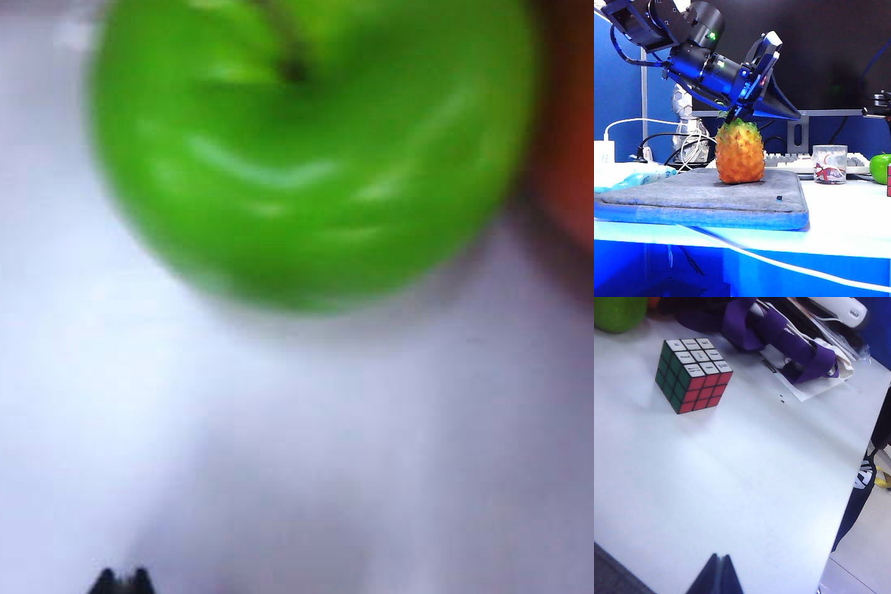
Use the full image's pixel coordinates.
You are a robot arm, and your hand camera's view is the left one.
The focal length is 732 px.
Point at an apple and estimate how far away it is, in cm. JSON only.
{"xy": [312, 108], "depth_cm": 11.5}
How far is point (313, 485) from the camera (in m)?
0.174
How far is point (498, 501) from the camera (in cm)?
17.1
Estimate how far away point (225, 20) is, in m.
0.118
